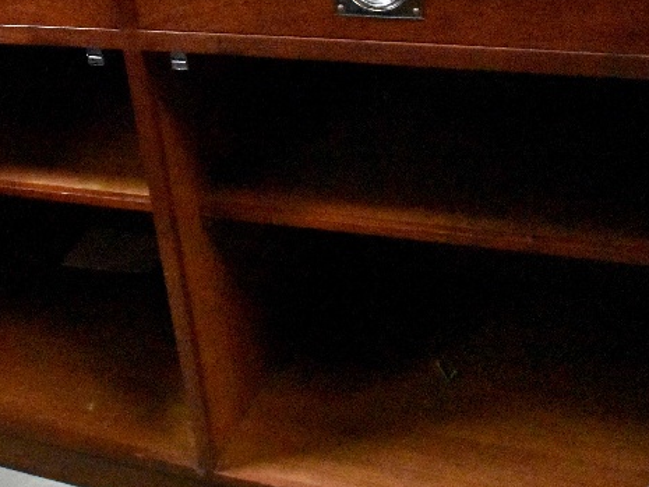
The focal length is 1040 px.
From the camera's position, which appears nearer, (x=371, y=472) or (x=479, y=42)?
(x=479, y=42)

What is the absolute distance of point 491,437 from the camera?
1138 mm

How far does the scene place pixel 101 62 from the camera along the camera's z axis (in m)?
0.98

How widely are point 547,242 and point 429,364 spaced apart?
37 centimetres

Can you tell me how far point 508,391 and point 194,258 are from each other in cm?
40

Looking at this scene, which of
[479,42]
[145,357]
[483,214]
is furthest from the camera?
[145,357]

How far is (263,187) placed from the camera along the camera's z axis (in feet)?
3.32

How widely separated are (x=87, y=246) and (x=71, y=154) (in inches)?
19.1

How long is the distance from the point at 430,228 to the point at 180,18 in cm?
29

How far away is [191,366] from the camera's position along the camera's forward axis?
1.06m

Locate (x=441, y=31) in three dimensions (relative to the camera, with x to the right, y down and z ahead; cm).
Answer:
(9, -16, 78)

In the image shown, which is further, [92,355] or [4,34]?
[92,355]

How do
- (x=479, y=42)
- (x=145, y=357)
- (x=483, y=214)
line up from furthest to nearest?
1. (x=145, y=357)
2. (x=483, y=214)
3. (x=479, y=42)

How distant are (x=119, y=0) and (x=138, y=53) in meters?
0.05

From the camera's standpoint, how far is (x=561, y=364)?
1232 millimetres

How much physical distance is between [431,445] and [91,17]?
57 centimetres

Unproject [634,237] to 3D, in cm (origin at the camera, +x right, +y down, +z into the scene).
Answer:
(25, -1, 90)

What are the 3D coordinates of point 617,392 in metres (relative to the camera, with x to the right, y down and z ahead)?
(0.31, 0.16, 1.18)

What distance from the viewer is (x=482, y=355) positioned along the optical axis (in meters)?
1.26

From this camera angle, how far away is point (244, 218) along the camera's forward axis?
1.00m

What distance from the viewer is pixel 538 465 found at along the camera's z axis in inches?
43.3

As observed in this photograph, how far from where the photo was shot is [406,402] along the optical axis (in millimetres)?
1190
